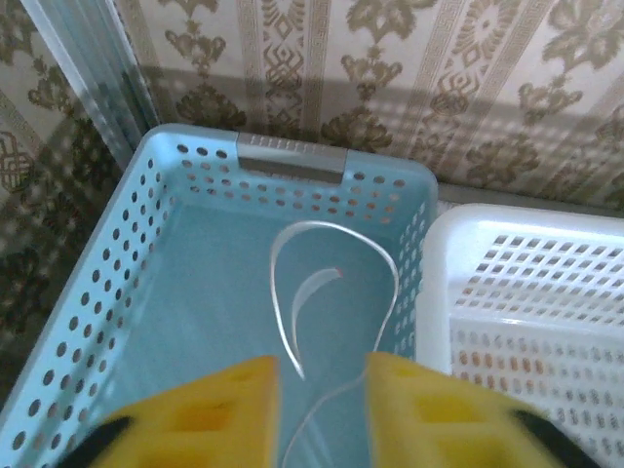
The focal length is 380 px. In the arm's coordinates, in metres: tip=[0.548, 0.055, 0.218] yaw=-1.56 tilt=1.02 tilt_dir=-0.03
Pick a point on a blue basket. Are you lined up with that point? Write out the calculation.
Blue basket: pixel (116, 292)
Where the gripper would land if lowered straight down: (300, 437)
Error right in the image: about -0.126 m
Error up in the image: about 0.081 m
Image right, in the arm's axes = (cos(yaw), sin(yaw)) = (cos(-1.56), sin(-1.56)) = (0.011, -1.000)
Image up, in the arm's axes = (-sin(yaw), cos(yaw)) = (1.000, 0.011)
Move = error right * image right + error up * image up = -0.126 * (0.011, -1.000) + 0.081 * (1.000, 0.011) = (0.080, 0.127) m
Target = tip + move = (0.548, 0.055) + (0.080, 0.127) = (0.628, 0.182) m
Length of the move = sqrt(0.080^2 + 0.127^2) = 0.150 m
Lined up (within 0.02 m)? 0.150 >= 0.02, so no
